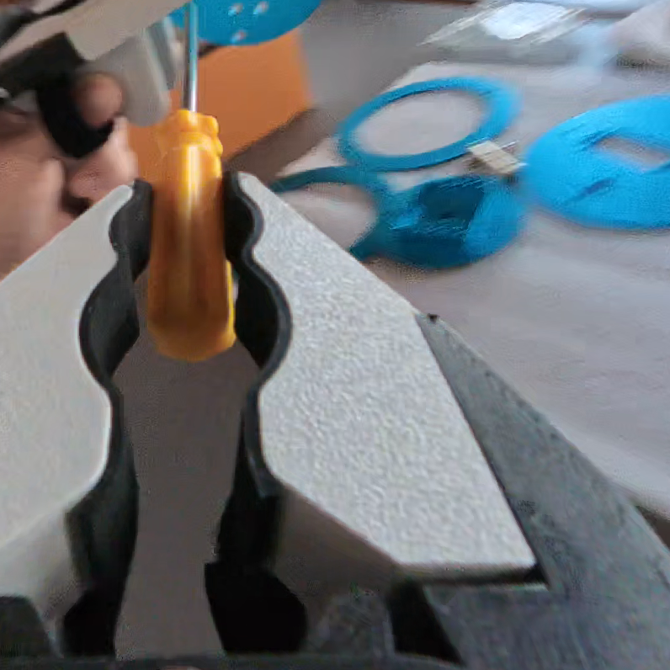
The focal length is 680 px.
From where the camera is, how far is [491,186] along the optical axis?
0.394m

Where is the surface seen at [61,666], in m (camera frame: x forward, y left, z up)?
(0.054, 0.022, -0.025)

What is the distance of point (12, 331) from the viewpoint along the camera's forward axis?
0.281ft

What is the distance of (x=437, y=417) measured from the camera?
0.281ft

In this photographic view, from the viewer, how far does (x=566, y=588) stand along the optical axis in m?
0.072

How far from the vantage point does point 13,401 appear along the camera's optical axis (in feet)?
0.252

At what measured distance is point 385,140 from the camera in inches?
18.61

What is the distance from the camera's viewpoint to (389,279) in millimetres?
375

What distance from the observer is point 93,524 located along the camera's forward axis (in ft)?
0.232

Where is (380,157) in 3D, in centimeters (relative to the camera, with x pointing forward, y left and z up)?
(45.2, -2.5, 12.1)

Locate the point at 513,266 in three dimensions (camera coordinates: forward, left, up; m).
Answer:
(0.361, -0.083, 0.039)

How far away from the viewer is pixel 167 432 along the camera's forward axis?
0.335m
